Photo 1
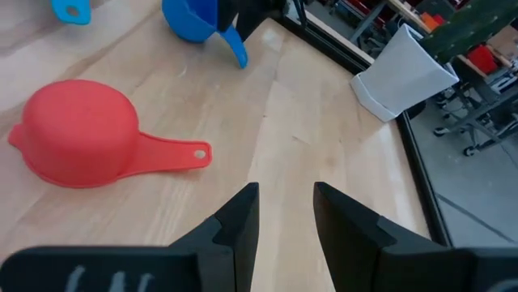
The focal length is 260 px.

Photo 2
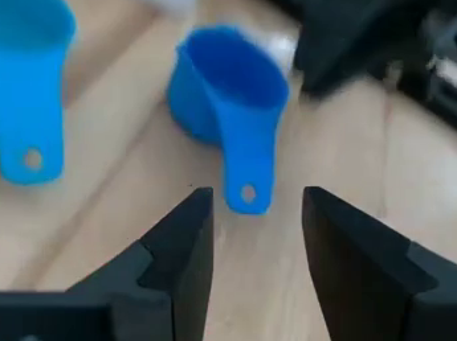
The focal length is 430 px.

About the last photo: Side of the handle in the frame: left.
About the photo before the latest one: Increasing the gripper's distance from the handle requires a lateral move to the right.
